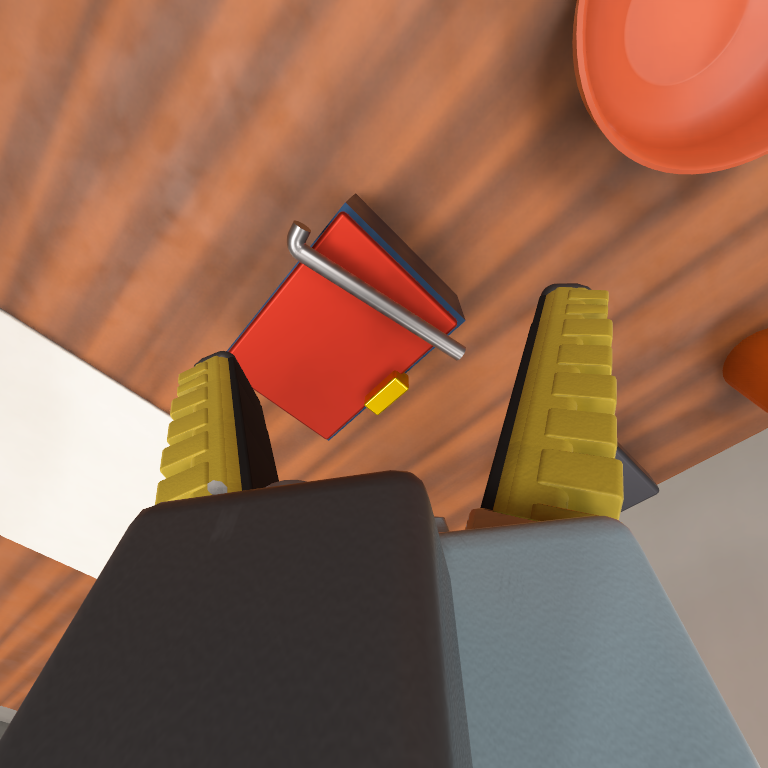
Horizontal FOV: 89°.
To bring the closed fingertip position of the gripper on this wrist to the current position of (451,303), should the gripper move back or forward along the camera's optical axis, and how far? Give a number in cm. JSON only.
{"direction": "forward", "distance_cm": 10.6}

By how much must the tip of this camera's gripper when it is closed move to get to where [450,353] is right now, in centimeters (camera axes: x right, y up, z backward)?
(3.9, 0.7, -8.6)

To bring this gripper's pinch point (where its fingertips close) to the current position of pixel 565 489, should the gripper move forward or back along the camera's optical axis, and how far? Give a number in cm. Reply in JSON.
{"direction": "back", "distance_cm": 7.6}

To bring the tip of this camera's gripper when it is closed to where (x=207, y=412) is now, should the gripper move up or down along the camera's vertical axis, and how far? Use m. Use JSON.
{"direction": "down", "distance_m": 0.020}

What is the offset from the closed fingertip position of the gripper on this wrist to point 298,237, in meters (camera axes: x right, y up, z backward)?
(-0.044, 0.064, -0.056)

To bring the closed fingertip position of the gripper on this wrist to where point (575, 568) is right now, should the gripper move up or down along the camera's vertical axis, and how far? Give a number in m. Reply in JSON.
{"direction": "down", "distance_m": 0.033}

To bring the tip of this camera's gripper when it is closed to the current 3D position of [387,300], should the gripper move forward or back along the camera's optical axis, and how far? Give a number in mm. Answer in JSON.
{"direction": "forward", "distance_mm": 73}

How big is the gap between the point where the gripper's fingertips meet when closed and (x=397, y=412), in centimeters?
20.8

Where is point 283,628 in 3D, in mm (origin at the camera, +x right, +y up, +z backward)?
(-7, -17, -27)

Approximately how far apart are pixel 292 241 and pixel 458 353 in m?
0.110

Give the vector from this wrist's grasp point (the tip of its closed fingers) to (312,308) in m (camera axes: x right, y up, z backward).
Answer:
(-0.045, 0.035, -0.096)

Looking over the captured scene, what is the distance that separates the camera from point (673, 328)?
292 millimetres

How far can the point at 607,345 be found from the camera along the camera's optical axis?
3.81 inches

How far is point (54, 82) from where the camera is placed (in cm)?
23.2

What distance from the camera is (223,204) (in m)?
0.263

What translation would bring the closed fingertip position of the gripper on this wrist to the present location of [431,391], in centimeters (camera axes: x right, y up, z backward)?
(4.0, -1.8, -19.1)

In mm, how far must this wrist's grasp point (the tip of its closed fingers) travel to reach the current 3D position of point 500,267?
173

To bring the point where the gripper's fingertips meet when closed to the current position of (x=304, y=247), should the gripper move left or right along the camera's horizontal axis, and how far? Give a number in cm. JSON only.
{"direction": "left", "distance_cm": 4.2}
